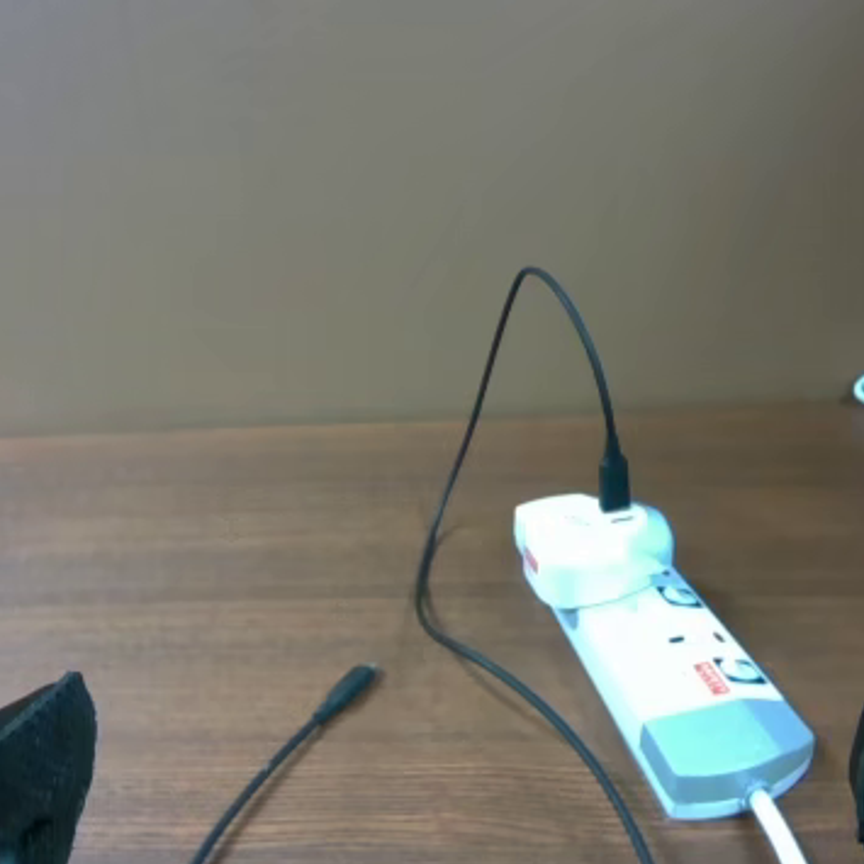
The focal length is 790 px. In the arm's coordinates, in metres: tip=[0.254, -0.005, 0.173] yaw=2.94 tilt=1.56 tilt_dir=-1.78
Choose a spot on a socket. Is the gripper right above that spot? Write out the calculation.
Socket: at (670, 675)
Where the gripper would land: below the picture
Offset right in the picture ≈ 0.074 m
Offset up in the picture ≈ 0.181 m
Picture right, in the arm's axes = (cos(yaw), sin(yaw)) = (cos(2.94), sin(2.94)) = (-0.980, 0.200)
Picture up, in the arm's axes = (-sin(yaw), cos(yaw)) = (-0.200, -0.980)
Move = offset right · picture right + offset up · picture up = 0.074 · (-0.980, 0.200) + 0.181 · (-0.200, -0.980) = (-0.109, -0.163) m
Target = tip + move = (0.254, -0.005) + (-0.109, -0.163) = (0.145, -0.168) m
Length of the move = √((-0.109)² + (-0.163)²) = 0.196 m
Lined up (within 0.02 m)? 0.196 ≥ 0.02, so no
